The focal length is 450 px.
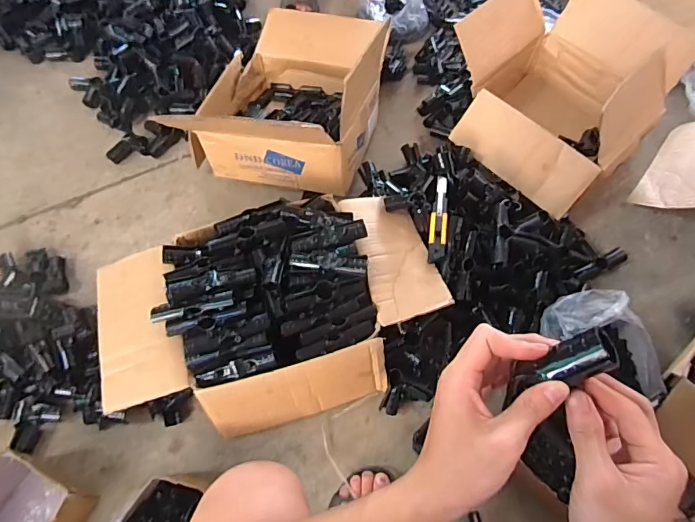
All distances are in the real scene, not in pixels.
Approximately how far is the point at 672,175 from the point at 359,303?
828 mm

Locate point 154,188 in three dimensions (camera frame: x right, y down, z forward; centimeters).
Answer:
(-44.0, -16.6, 108.2)

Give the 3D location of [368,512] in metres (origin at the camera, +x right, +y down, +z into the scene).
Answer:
(0.015, 0.173, 0.312)

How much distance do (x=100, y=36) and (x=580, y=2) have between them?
1.213 m

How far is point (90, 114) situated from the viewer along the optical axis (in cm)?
116.9

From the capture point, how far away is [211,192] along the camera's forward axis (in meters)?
1.063

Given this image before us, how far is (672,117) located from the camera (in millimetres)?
1132

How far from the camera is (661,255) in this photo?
94.6 centimetres

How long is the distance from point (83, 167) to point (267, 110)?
0.449 meters

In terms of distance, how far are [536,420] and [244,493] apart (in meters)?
0.244

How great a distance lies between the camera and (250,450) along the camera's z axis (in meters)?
0.803

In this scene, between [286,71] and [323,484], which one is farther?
[286,71]

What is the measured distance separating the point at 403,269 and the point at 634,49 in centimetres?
77.9

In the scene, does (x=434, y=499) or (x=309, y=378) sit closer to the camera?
(x=434, y=499)

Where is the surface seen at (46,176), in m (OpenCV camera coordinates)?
(-0.685, -0.194, 1.099)

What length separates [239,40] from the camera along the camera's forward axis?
49.65 inches

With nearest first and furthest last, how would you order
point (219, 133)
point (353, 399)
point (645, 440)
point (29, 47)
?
point (645, 440), point (353, 399), point (219, 133), point (29, 47)

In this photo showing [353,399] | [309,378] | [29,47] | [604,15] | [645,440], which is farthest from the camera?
[29,47]

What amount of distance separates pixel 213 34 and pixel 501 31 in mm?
709

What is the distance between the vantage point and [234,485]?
39.6 cm

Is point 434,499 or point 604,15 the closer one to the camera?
point 434,499

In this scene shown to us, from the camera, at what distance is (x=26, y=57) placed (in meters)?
1.272

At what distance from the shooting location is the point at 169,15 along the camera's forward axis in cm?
119.2
